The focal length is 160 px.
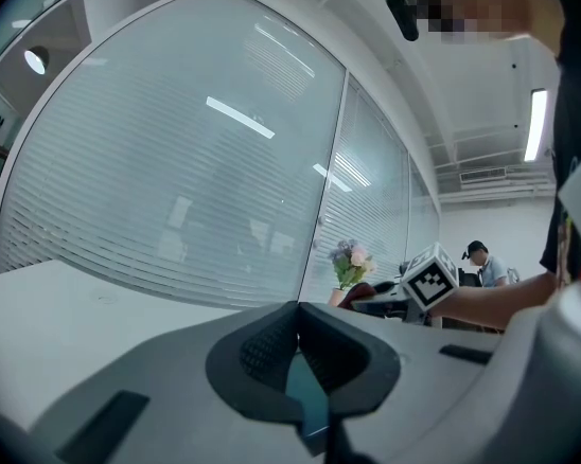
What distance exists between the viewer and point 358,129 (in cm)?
85.4

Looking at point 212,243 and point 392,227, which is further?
point 392,227

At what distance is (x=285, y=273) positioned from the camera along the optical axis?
1.891 feet

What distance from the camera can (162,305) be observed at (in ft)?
1.058

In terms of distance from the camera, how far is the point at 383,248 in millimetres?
979

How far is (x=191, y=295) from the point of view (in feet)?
1.349

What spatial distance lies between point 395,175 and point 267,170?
1.181 metres

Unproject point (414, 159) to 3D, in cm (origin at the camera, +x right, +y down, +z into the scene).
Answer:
(147.3, -85.9, 149.9)

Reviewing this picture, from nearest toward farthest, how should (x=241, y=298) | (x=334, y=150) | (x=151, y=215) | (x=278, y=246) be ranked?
(x=151, y=215) → (x=241, y=298) → (x=278, y=246) → (x=334, y=150)

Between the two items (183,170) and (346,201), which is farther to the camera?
(346,201)

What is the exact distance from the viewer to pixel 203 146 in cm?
41.3

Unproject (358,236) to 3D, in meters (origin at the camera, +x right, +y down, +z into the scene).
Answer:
(0.366, 0.028, 0.815)

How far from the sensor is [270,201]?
21.30 inches

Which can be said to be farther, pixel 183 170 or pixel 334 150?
pixel 334 150

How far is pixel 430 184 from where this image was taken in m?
1.954

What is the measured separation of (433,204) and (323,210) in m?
2.569

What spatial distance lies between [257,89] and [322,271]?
2.606ft

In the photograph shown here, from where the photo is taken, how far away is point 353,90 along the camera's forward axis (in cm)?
87.0

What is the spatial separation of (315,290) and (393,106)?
6.832ft

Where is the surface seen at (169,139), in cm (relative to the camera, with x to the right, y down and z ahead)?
(-35.3, -26.1, 35.8)

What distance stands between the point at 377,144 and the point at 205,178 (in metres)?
1.168

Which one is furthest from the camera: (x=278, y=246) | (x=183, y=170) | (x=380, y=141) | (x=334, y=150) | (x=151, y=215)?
(x=380, y=141)

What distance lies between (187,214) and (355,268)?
0.548 metres
